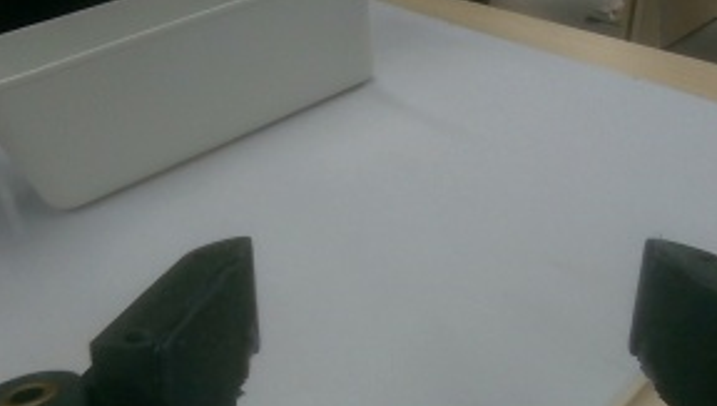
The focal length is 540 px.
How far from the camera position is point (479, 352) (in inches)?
9.19

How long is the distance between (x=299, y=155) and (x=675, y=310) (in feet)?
1.055

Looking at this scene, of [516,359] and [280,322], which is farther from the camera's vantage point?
[280,322]

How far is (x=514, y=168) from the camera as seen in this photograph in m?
0.335

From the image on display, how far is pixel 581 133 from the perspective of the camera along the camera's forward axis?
13.90 inches

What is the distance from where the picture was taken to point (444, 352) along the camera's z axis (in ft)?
0.777

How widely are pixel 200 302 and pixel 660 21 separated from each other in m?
2.085

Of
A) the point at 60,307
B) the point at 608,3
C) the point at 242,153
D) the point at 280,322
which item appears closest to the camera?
the point at 280,322

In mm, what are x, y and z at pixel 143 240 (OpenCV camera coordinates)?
(-131, 23, 339)

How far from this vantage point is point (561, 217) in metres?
0.292

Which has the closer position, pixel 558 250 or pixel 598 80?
pixel 558 250

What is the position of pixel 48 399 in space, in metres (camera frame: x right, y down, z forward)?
(-0.035, 0.022, 0.062)

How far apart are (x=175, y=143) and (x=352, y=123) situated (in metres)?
0.125

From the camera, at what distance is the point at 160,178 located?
1.286ft

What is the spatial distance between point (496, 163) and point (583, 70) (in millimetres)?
142

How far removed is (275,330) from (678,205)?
0.736 ft

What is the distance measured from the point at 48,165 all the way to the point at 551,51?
1.370 feet

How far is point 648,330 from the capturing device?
0.292 feet

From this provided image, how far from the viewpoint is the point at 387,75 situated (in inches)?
18.25

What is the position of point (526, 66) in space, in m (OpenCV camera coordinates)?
(0.138, -0.112, 0.439)

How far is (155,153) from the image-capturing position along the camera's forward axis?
0.383m

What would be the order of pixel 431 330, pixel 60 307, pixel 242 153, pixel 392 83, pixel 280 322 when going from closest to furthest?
pixel 431 330 < pixel 280 322 < pixel 60 307 < pixel 242 153 < pixel 392 83

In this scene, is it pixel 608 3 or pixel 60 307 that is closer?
pixel 60 307
